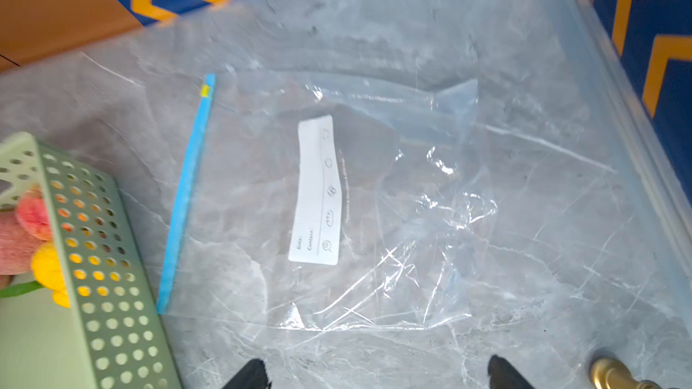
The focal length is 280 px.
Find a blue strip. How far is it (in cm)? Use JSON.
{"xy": [199, 130], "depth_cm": 33.8}
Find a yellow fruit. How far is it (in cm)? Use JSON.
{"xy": [47, 270], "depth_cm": 25.3}
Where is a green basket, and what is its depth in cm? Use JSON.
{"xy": [53, 356], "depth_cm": 29.8}
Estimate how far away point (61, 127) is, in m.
0.36
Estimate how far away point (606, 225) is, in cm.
26.9
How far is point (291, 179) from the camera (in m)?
0.32
